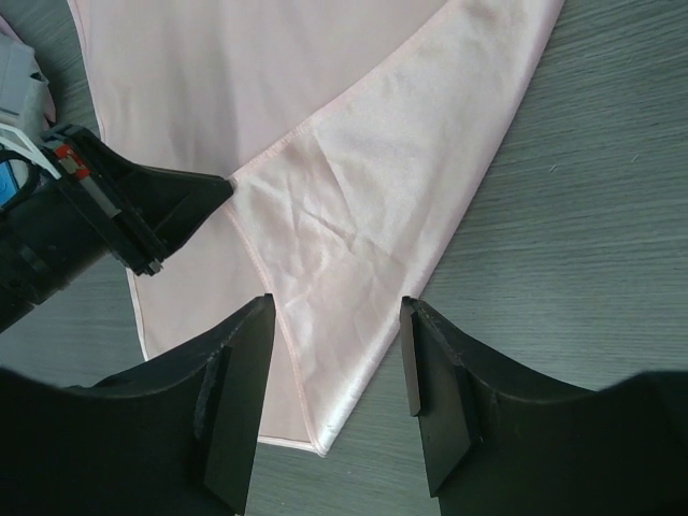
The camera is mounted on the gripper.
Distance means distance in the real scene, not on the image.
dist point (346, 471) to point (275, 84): 12 inches
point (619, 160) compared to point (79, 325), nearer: point (619, 160)
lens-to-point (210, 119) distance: 14 inches
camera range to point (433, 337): 4 inches
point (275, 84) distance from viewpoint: 13 inches
